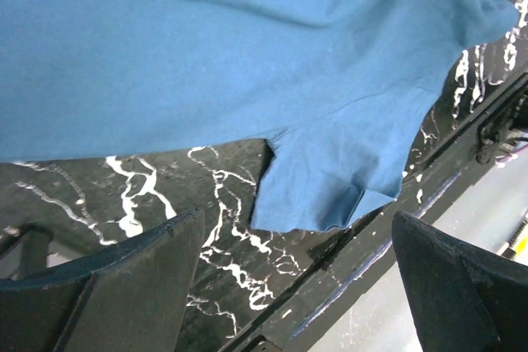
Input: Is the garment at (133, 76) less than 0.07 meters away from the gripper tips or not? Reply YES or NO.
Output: NO
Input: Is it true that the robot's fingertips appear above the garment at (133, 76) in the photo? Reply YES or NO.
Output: NO
